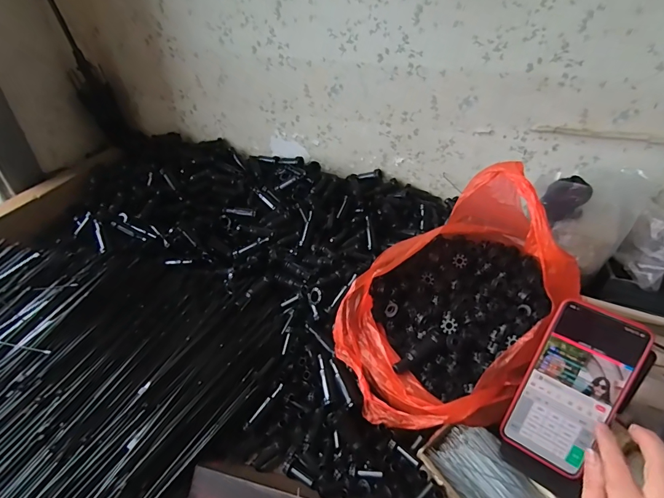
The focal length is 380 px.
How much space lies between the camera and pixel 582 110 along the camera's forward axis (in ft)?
1.857

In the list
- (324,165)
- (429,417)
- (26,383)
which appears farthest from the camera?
(324,165)

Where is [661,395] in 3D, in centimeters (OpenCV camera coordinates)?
(39.0, 17.3, 44.4)

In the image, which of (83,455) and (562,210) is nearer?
(83,455)

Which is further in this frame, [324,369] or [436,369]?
[324,369]

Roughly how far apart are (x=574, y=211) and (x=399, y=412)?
379mm

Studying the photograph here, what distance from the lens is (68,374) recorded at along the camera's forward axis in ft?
1.546

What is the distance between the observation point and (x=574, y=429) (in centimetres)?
36.6

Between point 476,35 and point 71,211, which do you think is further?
point 71,211

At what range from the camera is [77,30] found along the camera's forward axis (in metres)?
0.729

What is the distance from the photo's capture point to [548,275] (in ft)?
1.271

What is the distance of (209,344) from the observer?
1.656 ft

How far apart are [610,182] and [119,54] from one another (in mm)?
898

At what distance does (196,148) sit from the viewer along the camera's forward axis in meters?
0.783

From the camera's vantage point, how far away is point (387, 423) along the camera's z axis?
422 millimetres

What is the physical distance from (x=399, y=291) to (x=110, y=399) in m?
0.381

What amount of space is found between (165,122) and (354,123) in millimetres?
449

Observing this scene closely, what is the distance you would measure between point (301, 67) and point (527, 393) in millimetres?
596

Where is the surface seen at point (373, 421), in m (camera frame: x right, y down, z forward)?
(0.048, 0.198, 0.433)

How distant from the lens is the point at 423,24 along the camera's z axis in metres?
0.566

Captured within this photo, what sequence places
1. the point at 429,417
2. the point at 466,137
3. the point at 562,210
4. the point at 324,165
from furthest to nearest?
the point at 324,165 > the point at 466,137 > the point at 562,210 > the point at 429,417

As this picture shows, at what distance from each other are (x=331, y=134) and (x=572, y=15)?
39.9 cm

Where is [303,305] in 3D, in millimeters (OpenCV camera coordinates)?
(-42, 83, 549)
